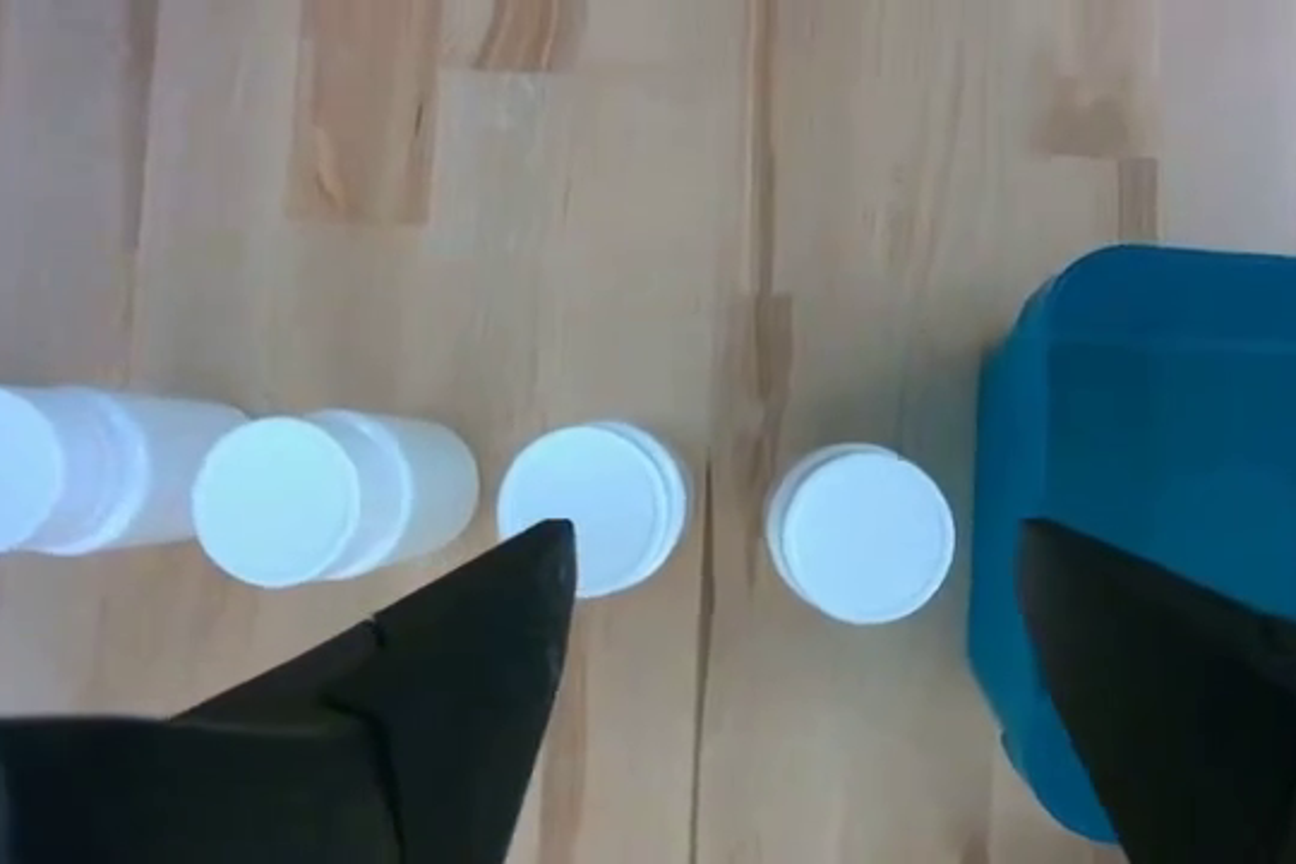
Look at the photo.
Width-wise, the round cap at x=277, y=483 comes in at 3 centimeters.
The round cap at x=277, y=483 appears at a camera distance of 16 centimeters.
